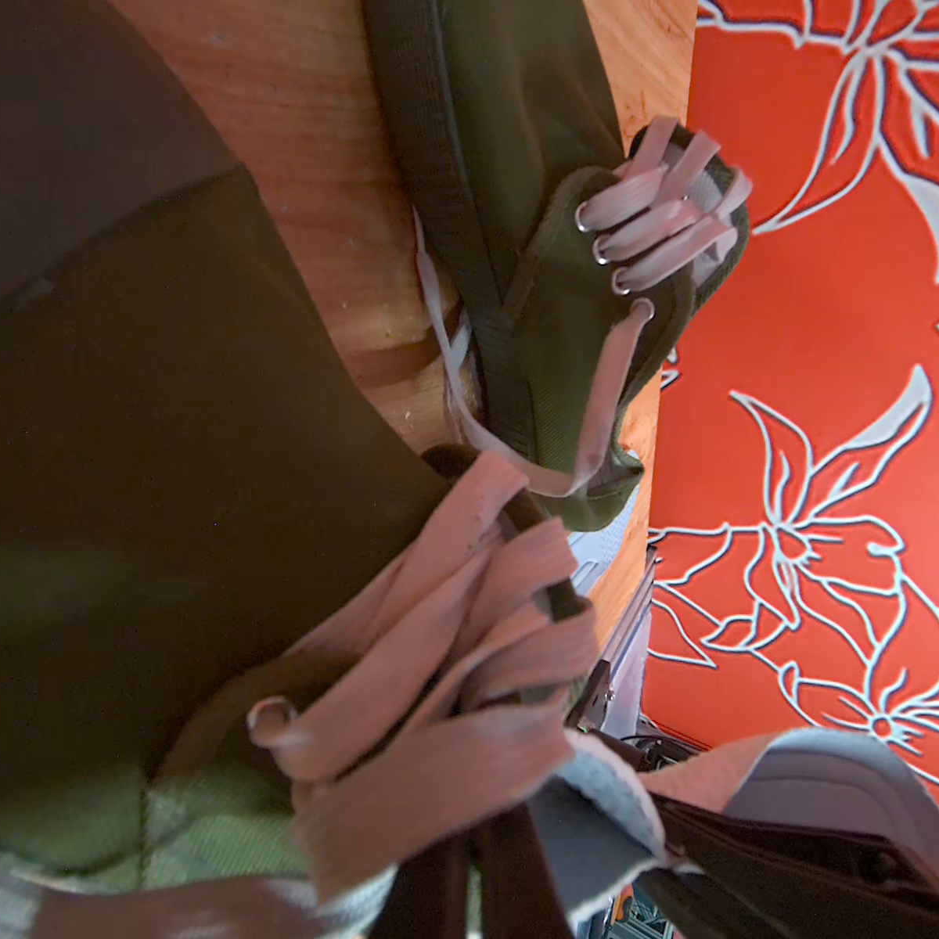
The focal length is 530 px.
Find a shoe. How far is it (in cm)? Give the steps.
Pixel: (586, 246)
Edge pixels: (448, 272), (744, 203)
Size in pixels = √((744 − 448)² + (272 − 203)²) = 304 px
Real size ≈ 10.8 cm
Distance from the camera = focal length × real size / size in pixels = 530 × 10.8 / 304 = 18.8 cm
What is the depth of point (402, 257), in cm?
19.0
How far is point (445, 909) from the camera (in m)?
0.057
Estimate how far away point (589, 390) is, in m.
0.196
